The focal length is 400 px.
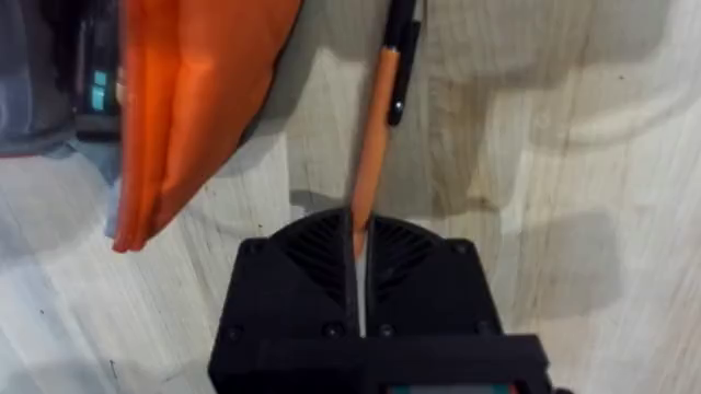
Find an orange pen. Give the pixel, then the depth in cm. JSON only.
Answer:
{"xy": [376, 120], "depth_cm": 19.0}

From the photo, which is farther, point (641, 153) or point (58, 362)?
point (58, 362)

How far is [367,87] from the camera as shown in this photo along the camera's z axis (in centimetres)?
18.0

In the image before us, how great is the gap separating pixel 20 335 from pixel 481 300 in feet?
1.00

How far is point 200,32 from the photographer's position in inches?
3.44

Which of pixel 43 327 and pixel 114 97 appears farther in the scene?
pixel 43 327

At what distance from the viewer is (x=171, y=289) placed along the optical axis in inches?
9.45

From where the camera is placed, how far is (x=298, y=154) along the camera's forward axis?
7.75 inches

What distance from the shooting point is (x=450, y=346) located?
10.1 centimetres

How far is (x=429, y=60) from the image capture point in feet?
0.57

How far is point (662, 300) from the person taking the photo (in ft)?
0.72

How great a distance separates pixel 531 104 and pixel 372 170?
78 millimetres

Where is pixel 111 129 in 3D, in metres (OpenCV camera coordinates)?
(-0.092, -0.023, 0.151)

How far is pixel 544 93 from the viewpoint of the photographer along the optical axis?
17.6 cm

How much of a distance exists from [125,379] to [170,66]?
0.28 meters

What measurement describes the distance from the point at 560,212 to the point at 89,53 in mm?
216

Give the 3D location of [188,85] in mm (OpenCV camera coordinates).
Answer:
(-38, -24, 92)
